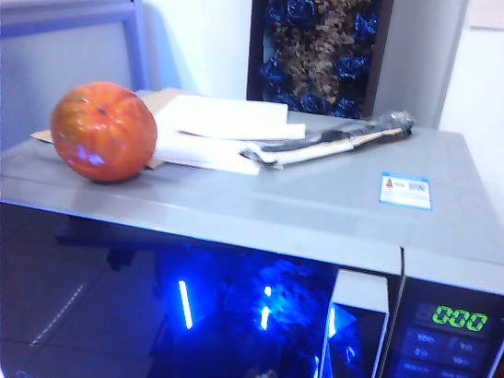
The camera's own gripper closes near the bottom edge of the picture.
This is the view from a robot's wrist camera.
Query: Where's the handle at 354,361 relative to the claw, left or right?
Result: Confirmed: right.
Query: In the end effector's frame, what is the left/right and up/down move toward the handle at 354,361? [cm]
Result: It's 4.2 cm to the right and 15.0 cm down in the gripper's frame.
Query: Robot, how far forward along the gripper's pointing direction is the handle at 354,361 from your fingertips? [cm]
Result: 12.7 cm or so.
